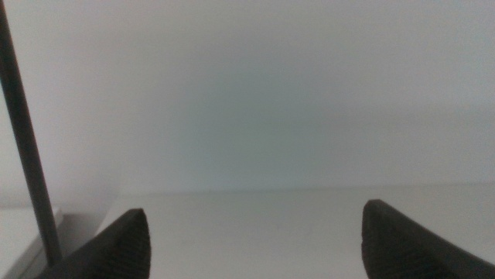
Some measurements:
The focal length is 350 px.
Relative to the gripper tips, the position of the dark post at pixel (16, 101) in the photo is higher.
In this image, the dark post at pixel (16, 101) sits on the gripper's left.
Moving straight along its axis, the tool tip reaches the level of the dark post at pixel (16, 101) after 27 cm.
